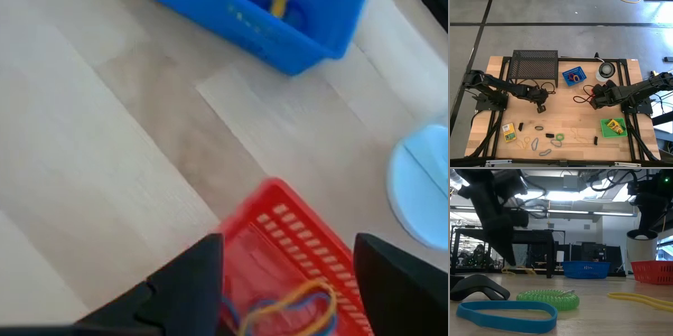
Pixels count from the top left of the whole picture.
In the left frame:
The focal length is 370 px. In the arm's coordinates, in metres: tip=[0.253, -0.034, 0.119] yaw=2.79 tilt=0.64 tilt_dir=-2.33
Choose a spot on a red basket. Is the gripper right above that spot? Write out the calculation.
Red basket: at (278, 228)
Where the gripper would land: (216, 260)
Offset right in the picture ≈ 0.035 m
Offset up in the picture ≈ 0.020 m
Picture right, in the arm's axes = (cos(yaw), sin(yaw)) = (cos(2.79), sin(2.79)) = (-0.939, 0.344)
Picture up, in the arm's axes = (-sin(yaw), cos(yaw)) = (-0.344, -0.939)
Move = offset right * picture right + offset up * picture up = 0.035 * (-0.939, 0.344) + 0.020 * (-0.344, -0.939) = (-0.040, -0.007) m
Target = tip + move = (0.253, -0.034) + (-0.040, -0.007) = (0.213, -0.041) m
Distance to move = sqrt((-0.040)^2 + (-0.007)^2) = 0.041 m
Lined up (within 0.02 m)? 0.041 >= 0.02, so no
